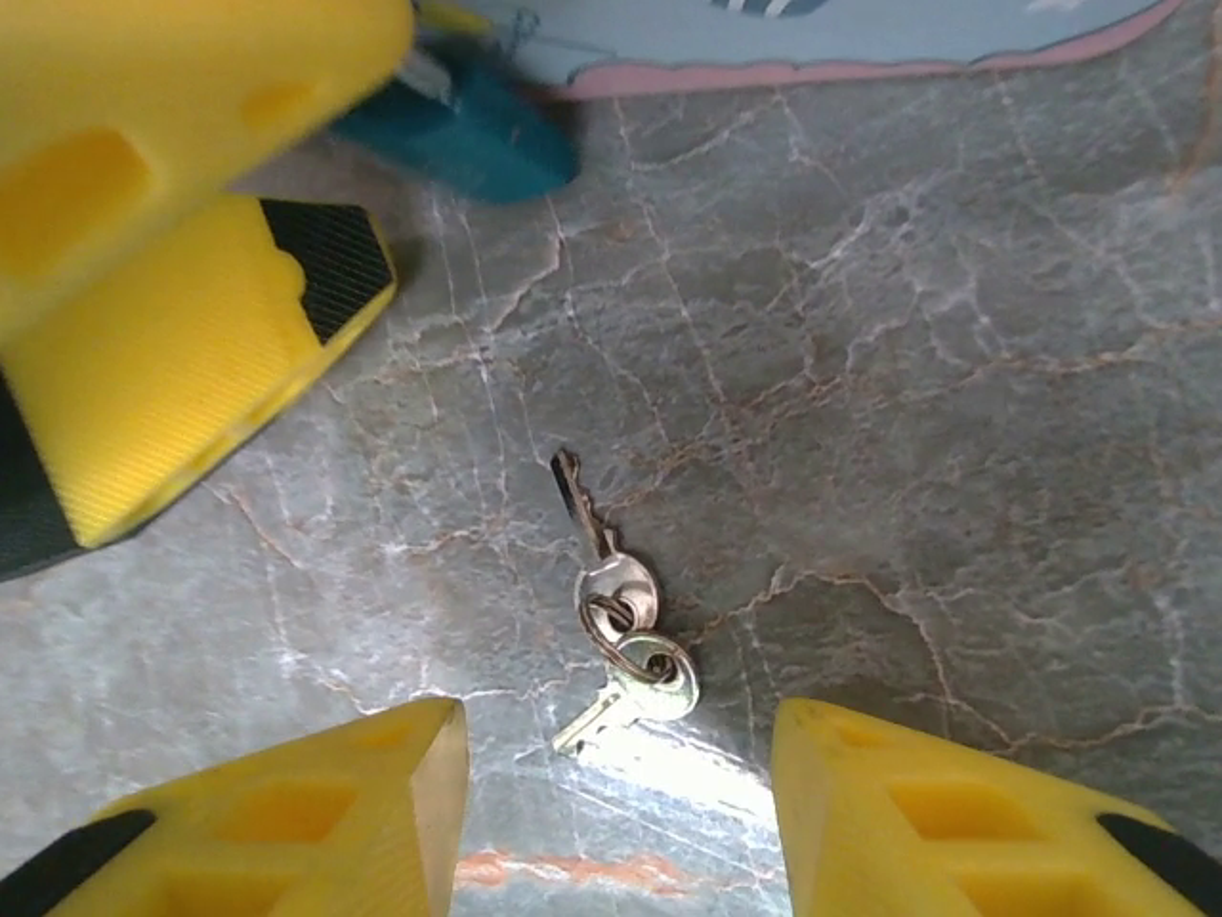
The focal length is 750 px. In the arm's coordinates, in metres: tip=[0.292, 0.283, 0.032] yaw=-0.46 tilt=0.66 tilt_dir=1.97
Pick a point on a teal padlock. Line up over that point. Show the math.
Teal padlock: at (478, 149)
Where the gripper would land: (677, 694)
Error right in the picture ≈ -0.019 m
Error up in the picture ≈ 0.075 m
Picture right, in the arm's axes = (cos(yaw), sin(yaw)) = (cos(-0.46), sin(-0.46)) = (0.896, -0.444)
Picture up, in the arm's axes = (-sin(yaw), cos(yaw)) = (0.444, 0.896)
Move = error right × picture right + error up × picture up = -0.019 × (0.896, -0.444) + 0.075 × (0.444, 0.896) = (0.016, 0.076) m
Goal = tip + move = (0.292, 0.283) + (0.016, 0.076) = (0.308, 0.359) m
Distance to move = √(0.016² + 0.076²) = 0.078 m
Lined up to begin with (within 0.02 m)? 0.078 ≥ 0.02, so no
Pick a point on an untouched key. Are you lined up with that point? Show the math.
Untouched key: at (608, 572)
Where the gripper would land: (677, 694)
Error right in the picture ≈ -0.012 m
Error up in the picture ≈ 0.017 m
Picture right, in the arm's axes = (cos(yaw), sin(yaw)) = (cos(-0.46), sin(-0.46)) = (0.896, -0.444)
Picture up, in the arm's axes = (-sin(yaw), cos(yaw)) = (0.444, 0.896)
Move = error right × picture right + error up × picture up = -0.012 × (0.896, -0.444) + 0.017 × (0.444, 0.896) = (-0.003, 0.021) m
Goal = tip + move = (0.292, 0.283) + (-0.003, 0.021) = (0.289, 0.304) m
Distance to move = √((-0.003)² + 0.021²) = 0.021 m
Lined up (within 0.02 m)? 0.021 ≥ 0.02, so no
